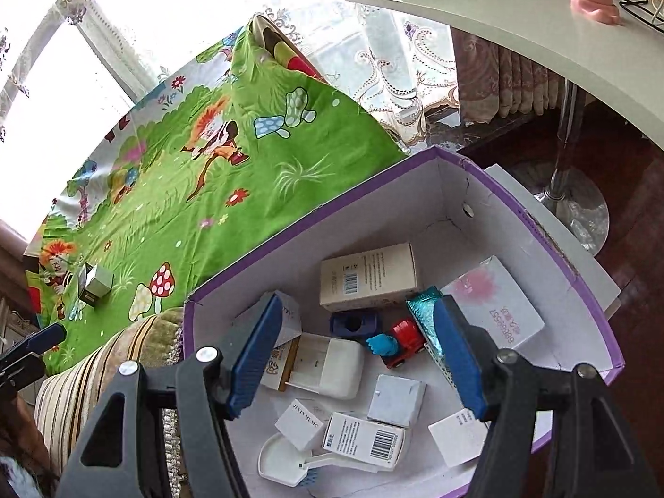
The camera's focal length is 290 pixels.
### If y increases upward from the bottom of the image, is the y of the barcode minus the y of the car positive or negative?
Negative

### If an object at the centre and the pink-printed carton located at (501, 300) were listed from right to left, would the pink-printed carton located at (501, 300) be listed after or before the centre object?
Before

